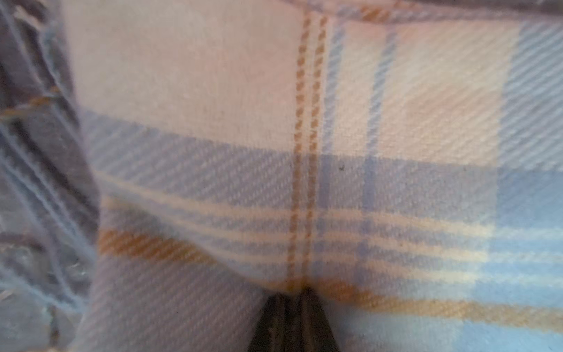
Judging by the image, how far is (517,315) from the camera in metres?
0.073

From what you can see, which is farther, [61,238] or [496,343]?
[61,238]

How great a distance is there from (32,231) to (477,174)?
0.555 ft

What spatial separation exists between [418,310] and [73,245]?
13.8 centimetres

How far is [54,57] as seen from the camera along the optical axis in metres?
0.098

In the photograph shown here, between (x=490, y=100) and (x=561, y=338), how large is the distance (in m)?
0.075

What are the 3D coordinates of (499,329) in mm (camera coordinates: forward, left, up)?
(75, -72, -47)

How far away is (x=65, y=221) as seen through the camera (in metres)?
0.104

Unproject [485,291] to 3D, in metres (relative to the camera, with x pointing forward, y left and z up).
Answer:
(0.073, -0.065, -0.034)

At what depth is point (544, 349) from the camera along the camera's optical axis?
0.238 feet

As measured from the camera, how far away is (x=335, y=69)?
0.068 meters

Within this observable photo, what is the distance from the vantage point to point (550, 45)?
64 mm

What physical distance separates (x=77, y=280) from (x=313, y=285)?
0.331ft

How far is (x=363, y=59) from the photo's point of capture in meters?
0.067

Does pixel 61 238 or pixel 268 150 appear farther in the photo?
pixel 61 238

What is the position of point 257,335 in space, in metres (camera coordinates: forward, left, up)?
(0.072, 0.007, -0.044)

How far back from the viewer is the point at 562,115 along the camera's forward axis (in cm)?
5.9

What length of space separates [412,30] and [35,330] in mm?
189

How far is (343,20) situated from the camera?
0.070 metres

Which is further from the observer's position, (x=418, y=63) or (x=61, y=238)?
(x=61, y=238)

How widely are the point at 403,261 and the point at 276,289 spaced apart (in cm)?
4.4
